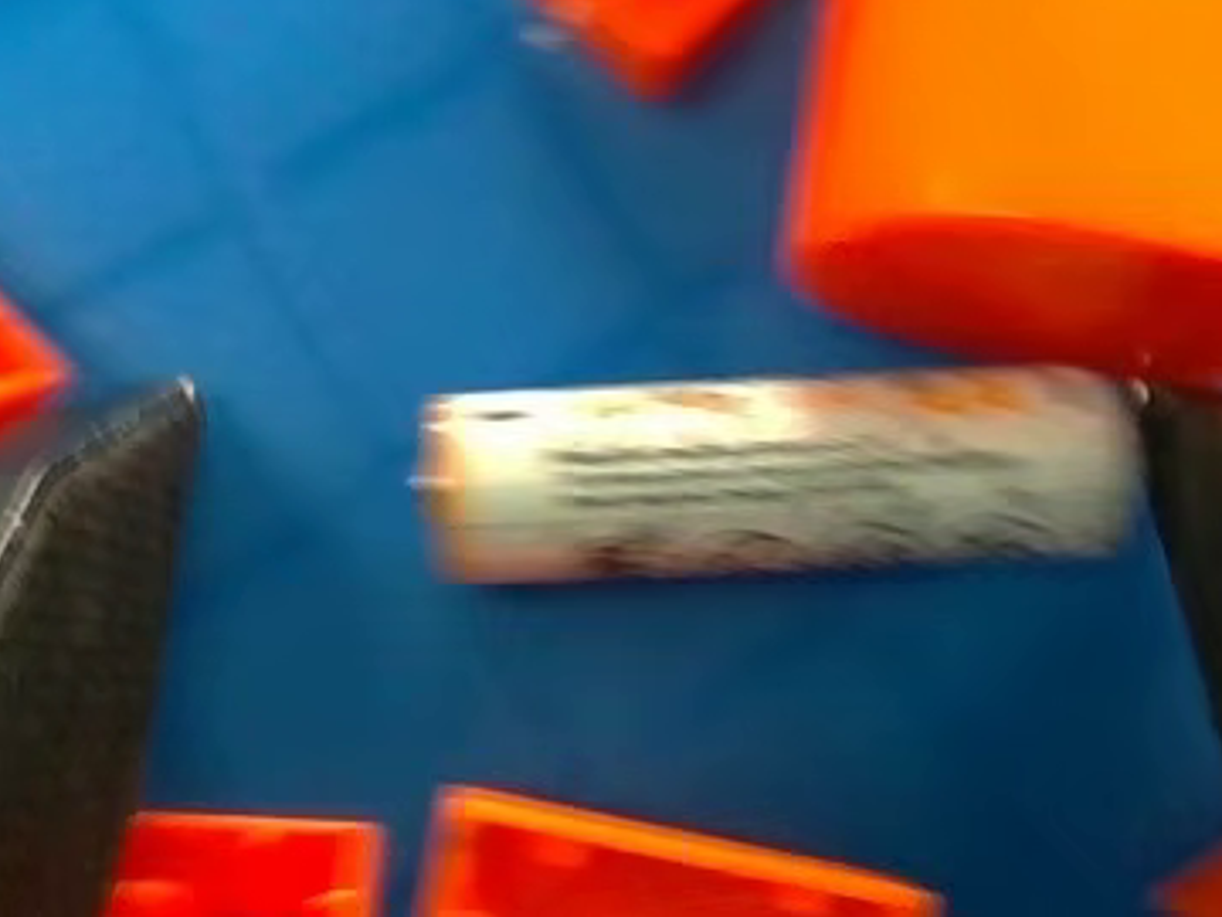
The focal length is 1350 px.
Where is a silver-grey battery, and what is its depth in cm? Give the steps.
Location: (779, 477)
Edge pixels: (422, 492), (1138, 458)
Size in the image = sqrt((1138 - 422)**2 + (492 - 458)**2) = 717 px
Physical size ~ 5.2 cm
Distance from the camera = focal length * physical size / size in the image = 1350 * 5.2 / 717 = 9.8 cm
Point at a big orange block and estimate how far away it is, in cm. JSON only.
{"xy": [1128, 59], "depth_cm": 8.2}
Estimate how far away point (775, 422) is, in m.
0.096
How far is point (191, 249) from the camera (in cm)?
11.2
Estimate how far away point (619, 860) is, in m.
0.090
